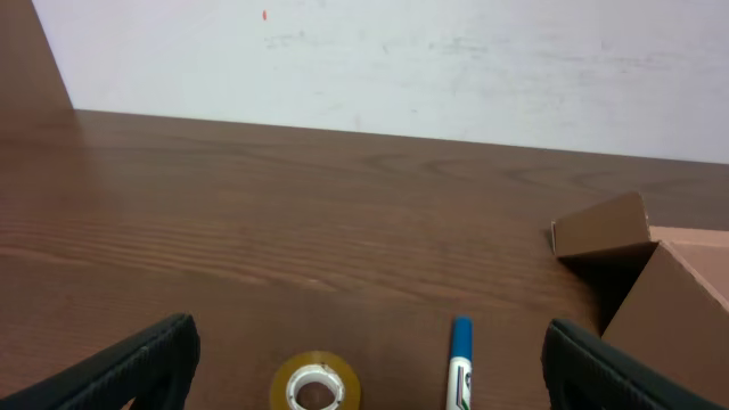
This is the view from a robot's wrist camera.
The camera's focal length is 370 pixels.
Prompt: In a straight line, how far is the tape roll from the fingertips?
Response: Estimated at 16.3 centimeters.

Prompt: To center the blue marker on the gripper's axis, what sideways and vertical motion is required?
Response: Translate 6.8 centimeters to the right and 13.4 centimeters down.

